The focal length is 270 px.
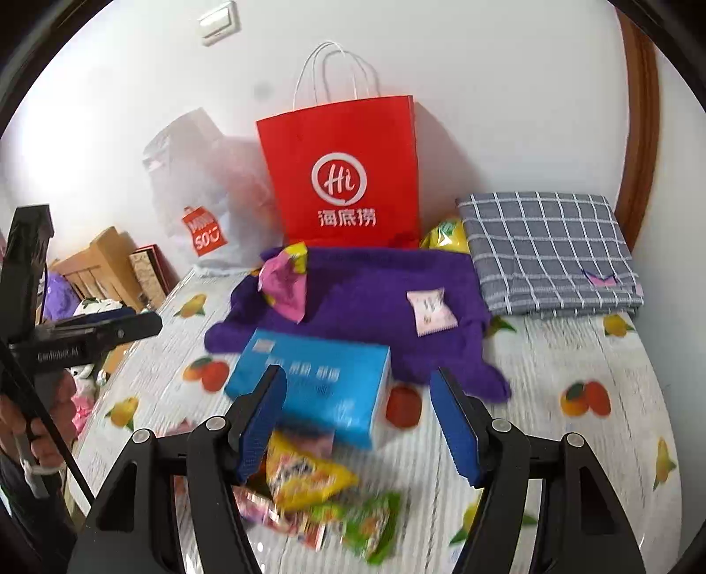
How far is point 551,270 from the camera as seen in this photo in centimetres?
33.8

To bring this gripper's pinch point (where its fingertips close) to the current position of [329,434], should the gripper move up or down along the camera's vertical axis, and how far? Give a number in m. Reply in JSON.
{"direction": "down", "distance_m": 0.083}

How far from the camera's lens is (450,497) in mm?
185

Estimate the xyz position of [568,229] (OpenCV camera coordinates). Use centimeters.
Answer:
(36.7, -12.4, 36.1)

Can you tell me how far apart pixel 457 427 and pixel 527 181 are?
500 mm

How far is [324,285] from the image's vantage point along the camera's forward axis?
0.429 metres

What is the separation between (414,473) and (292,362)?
15.8 centimetres

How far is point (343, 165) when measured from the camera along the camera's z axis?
35.3cm

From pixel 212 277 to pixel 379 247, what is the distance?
1.152 ft

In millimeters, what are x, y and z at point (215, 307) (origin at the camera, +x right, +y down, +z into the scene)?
(-252, 12, 433)

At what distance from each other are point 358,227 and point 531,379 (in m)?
0.329

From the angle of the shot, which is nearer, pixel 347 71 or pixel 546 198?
pixel 347 71

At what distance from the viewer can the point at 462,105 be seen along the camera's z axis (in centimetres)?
34.2

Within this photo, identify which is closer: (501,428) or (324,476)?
(501,428)

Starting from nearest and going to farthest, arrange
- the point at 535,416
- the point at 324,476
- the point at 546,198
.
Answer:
the point at 324,476 → the point at 535,416 → the point at 546,198

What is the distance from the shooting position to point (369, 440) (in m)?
0.215

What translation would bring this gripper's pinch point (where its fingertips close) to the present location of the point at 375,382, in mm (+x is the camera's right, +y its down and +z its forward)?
(13, 34, 99)

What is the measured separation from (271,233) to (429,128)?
13.34 inches

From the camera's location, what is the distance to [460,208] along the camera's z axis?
42.1 centimetres

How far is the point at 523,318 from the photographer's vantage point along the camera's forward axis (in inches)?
12.86

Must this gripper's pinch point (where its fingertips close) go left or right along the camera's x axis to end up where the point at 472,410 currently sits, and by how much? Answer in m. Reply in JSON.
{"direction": "right", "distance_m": 0.037}

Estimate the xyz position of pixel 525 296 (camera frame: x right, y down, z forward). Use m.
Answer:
(0.221, -0.005, 0.314)

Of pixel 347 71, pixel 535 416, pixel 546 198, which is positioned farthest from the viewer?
pixel 546 198

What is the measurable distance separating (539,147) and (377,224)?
0.338 metres

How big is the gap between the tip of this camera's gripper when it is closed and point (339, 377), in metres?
0.111

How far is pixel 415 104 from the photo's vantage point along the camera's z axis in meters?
0.359

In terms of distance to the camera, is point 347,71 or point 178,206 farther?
point 178,206
